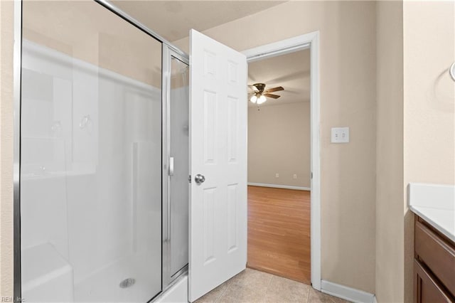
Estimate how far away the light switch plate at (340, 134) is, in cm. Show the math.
Edges: (330, 135), (349, 135)
Real size ≈ 14.7 cm
Size in the image = 349 - 330 = 19 px
Focal length ≈ 200 px
Depth = focal length × real size / size in the image = 200 × 14.7 / 19 = 154.7 cm
